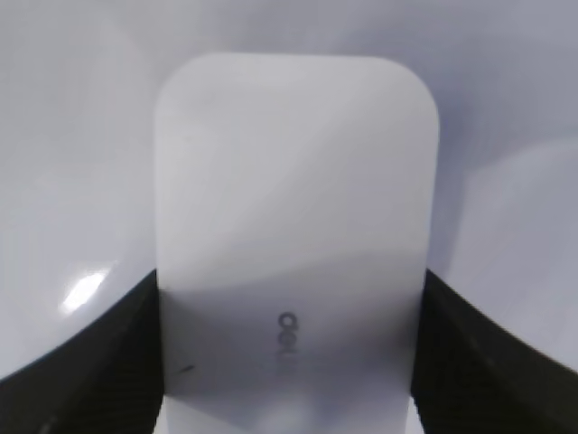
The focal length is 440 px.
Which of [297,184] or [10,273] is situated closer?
[297,184]

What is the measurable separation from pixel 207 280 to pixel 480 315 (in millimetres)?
59

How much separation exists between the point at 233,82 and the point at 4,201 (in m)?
0.132

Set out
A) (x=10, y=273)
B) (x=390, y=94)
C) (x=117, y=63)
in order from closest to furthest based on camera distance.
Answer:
1. (x=390, y=94)
2. (x=117, y=63)
3. (x=10, y=273)

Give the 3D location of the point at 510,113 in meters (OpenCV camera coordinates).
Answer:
(0.084, -0.033, 0.170)

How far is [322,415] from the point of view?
4.48 inches

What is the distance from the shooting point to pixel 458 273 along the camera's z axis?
190mm

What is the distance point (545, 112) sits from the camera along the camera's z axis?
0.559ft

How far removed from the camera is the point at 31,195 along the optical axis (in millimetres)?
176

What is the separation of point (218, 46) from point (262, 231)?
90mm

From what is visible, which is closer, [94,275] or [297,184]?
[297,184]

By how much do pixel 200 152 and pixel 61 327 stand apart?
0.140 metres

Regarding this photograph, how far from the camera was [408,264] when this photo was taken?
0.335 ft

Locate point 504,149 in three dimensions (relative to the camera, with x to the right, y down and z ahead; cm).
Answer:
(8.3, -2.0, 17.4)

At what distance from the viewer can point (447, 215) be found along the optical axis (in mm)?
182

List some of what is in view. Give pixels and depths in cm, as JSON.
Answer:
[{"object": "white block", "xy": [293, 235], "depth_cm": 10.1}]

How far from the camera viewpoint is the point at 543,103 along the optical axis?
0.169 meters

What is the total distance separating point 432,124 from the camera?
97 millimetres
